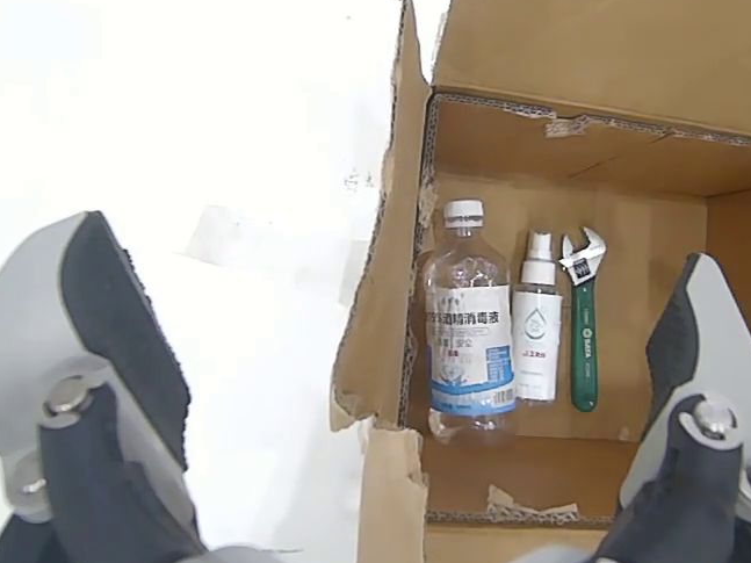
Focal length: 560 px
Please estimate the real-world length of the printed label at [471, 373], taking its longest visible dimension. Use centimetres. 8.9
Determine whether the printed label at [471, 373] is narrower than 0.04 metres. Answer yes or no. no
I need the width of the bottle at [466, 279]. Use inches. 2.4
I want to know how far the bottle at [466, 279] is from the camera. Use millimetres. 402
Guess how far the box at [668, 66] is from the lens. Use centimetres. 30.1
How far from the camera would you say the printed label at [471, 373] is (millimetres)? 390
